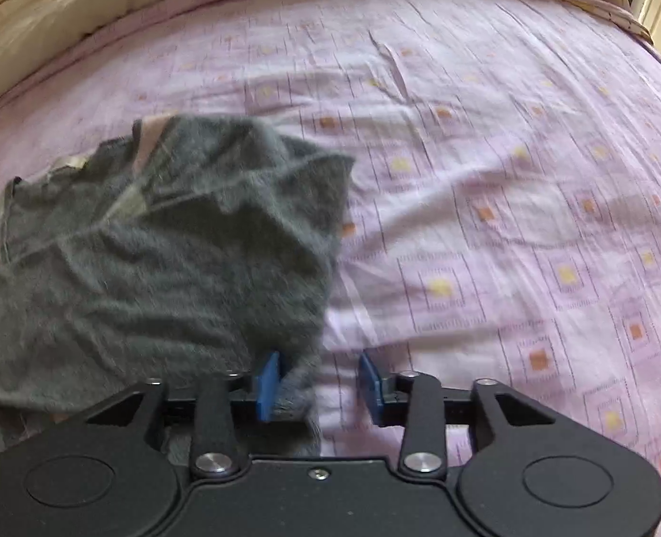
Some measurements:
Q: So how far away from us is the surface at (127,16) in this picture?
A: approximately 355 millimetres
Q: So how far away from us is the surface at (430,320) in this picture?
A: approximately 164 millimetres
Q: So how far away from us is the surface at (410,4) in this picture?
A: approximately 313 millimetres
